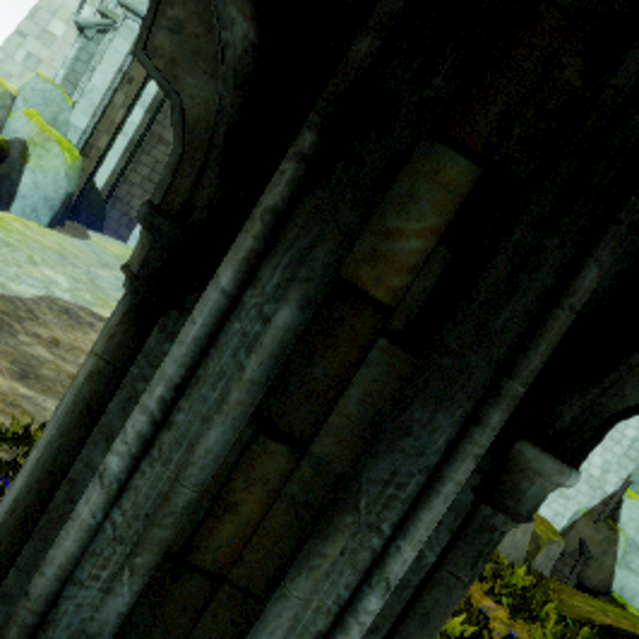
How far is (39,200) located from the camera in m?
18.1

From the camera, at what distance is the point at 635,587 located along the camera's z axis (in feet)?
79.1

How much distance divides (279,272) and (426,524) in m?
0.70

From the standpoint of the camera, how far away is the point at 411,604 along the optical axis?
1982mm

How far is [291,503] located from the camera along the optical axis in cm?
188

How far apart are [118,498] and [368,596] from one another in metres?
0.66

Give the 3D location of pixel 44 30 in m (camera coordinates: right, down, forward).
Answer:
(-16.90, -17.59, 47.86)

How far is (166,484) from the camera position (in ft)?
5.98

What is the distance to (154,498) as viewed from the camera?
183 cm

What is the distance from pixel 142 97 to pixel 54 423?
23621 millimetres

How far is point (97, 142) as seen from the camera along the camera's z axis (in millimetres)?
21248

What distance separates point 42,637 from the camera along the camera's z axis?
1892 mm

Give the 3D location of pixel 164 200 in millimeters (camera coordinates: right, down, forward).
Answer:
(-391, -293, 1942)

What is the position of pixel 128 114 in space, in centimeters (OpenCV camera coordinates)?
(-541, -573, 2193)

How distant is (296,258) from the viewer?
178cm

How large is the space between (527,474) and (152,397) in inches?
37.1

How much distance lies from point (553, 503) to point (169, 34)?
25548mm

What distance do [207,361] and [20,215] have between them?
58.3 ft
